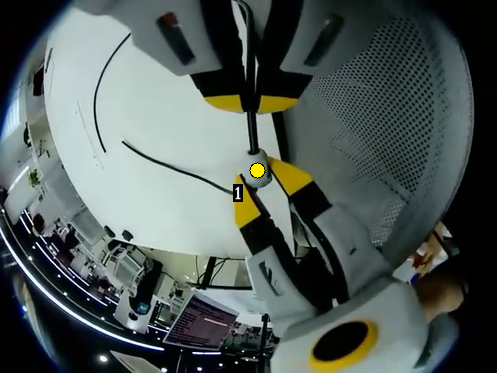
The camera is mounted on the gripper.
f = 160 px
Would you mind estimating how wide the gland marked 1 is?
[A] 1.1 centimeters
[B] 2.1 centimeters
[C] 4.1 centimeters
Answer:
B
